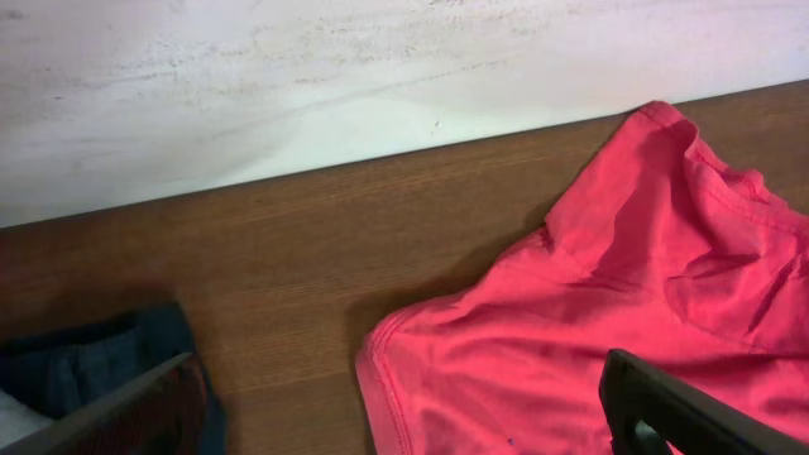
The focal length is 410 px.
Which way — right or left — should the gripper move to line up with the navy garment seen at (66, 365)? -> left
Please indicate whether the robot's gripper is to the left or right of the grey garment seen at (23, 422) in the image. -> right
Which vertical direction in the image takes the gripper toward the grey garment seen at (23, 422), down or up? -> down
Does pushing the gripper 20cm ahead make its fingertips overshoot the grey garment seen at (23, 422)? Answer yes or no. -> yes
